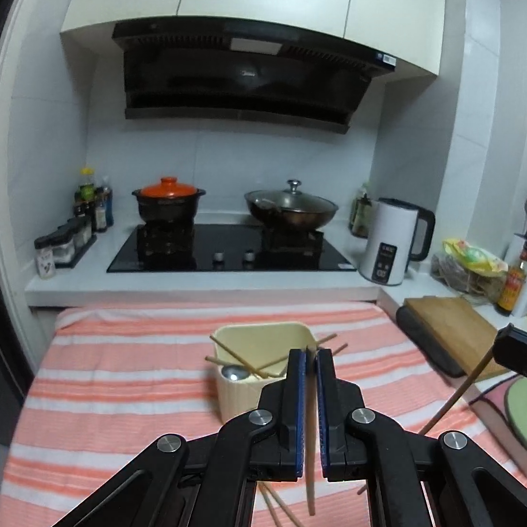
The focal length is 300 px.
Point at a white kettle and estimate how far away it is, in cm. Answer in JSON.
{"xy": [394, 241], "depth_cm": 80.7}
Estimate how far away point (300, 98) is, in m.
0.93
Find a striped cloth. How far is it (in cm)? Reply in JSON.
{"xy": [118, 396], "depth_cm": 41.6}
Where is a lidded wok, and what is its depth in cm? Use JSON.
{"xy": [290, 210], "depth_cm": 85.1}
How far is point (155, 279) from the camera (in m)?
0.69
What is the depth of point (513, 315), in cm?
79.6
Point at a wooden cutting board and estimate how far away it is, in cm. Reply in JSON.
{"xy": [453, 329], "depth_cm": 64.9}
